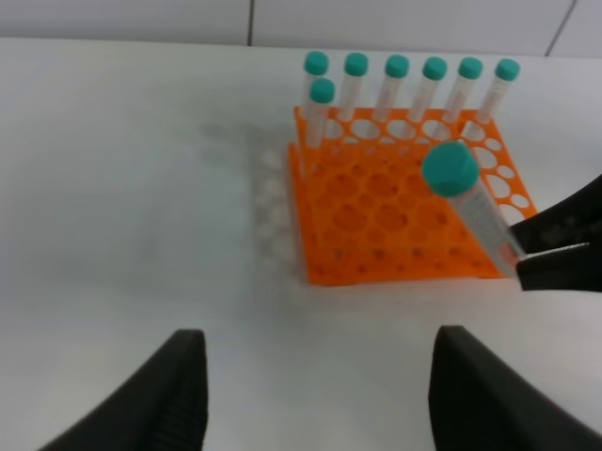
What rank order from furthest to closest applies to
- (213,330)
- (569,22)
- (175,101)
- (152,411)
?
(569,22), (175,101), (213,330), (152,411)

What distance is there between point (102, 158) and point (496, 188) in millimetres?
369

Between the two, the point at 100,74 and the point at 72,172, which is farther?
the point at 100,74

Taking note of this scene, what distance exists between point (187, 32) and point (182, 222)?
0.29 meters

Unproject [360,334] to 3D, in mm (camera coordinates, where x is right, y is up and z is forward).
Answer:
(45, -86, 464)

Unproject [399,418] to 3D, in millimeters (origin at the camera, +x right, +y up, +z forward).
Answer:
(70, -141, 426)

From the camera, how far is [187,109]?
59.7 centimetres

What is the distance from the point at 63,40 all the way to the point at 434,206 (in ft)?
1.46

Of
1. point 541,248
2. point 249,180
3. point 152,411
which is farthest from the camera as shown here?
point 249,180

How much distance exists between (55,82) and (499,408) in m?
0.60

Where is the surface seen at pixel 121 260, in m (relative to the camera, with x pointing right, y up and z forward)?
(-0.150, -0.026, 0.469)

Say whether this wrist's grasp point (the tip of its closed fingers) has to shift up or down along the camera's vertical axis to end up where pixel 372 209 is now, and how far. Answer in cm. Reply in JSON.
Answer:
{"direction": "up", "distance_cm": 4.6}

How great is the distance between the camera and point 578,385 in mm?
96

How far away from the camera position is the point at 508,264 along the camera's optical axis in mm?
310

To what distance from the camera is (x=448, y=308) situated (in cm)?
49.5

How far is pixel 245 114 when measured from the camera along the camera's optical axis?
0.61m

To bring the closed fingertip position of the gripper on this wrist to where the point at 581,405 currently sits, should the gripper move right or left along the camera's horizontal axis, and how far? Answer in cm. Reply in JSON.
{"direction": "right", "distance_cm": 4.0}

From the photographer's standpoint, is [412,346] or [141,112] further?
[141,112]

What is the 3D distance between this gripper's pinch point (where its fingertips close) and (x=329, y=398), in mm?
318

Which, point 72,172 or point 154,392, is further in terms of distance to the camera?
point 72,172

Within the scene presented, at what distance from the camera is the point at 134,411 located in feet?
0.32

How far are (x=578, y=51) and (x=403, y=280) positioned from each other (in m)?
0.49

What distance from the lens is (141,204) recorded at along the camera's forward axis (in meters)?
0.51

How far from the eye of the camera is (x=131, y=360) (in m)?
0.11

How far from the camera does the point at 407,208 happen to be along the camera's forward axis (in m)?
0.48

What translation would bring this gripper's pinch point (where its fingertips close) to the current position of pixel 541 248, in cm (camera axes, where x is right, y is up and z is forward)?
(12.0, 2.0, 17.6)

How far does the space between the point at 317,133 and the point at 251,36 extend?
24.9 cm
